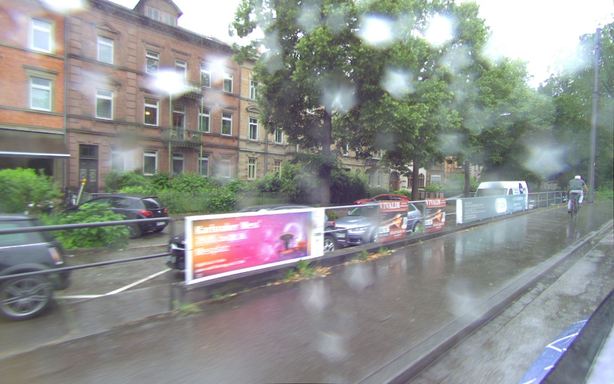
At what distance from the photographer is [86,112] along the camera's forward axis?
20.8 metres

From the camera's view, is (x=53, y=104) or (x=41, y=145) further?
(x=53, y=104)

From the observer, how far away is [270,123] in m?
18.2

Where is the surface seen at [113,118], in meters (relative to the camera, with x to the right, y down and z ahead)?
(-13.02, -4.64, 21.86)

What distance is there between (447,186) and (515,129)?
20.1 metres

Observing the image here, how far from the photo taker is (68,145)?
2018 centimetres

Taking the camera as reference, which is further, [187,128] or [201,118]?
[201,118]

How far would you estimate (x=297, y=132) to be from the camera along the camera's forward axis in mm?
17859

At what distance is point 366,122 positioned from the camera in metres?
13.8

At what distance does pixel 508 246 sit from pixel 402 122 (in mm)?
7157

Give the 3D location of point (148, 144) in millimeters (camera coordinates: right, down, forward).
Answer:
(-11378, -3122, 23396)

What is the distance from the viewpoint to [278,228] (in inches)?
189

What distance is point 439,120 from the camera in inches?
599

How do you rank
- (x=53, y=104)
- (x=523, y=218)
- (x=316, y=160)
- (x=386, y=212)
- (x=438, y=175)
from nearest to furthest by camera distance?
1. (x=386, y=212)
2. (x=523, y=218)
3. (x=316, y=160)
4. (x=53, y=104)
5. (x=438, y=175)

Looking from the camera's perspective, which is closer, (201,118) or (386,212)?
(386,212)

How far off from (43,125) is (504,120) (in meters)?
35.3

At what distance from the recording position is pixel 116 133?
859 inches

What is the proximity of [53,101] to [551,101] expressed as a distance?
39.7m

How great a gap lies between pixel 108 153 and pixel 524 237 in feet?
77.3

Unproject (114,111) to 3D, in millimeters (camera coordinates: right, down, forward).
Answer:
(-12963, -5100, 21814)

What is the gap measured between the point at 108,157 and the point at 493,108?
31457 mm

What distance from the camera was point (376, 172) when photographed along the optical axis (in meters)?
43.5

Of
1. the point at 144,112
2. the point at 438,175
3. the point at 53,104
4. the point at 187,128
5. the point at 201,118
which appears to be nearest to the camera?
the point at 53,104
